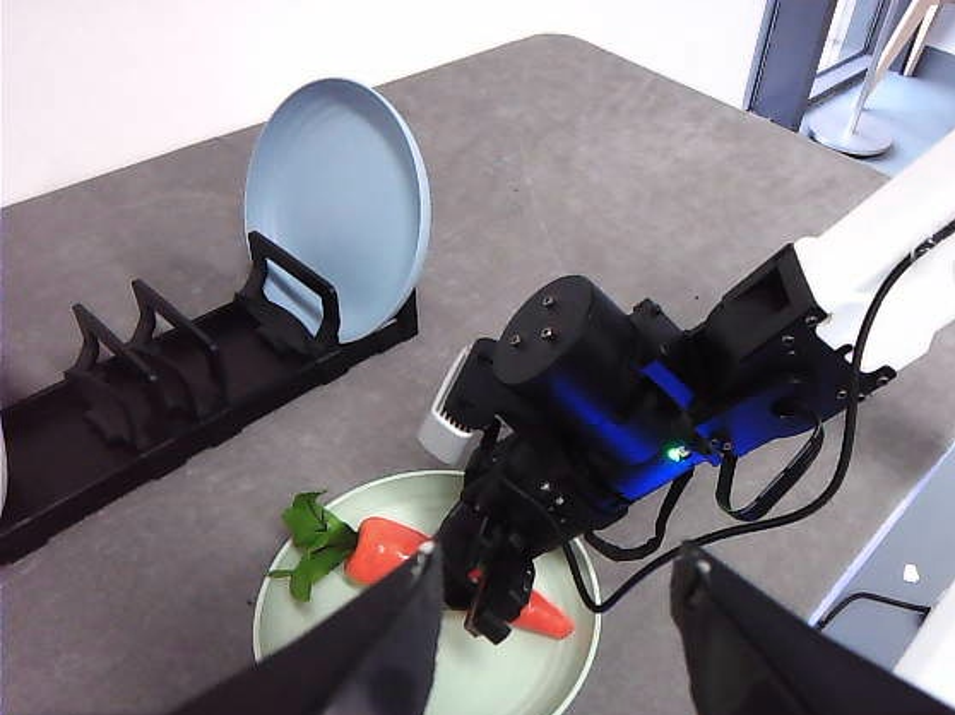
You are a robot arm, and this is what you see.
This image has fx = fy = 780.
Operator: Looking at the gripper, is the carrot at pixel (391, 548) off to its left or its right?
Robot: Confirmed: left.
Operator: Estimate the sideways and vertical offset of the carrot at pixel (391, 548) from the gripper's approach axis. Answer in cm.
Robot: Move the gripper 10.7 cm left and 17.9 cm down.
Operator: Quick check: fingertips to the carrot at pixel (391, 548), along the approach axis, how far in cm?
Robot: 31.9 cm.
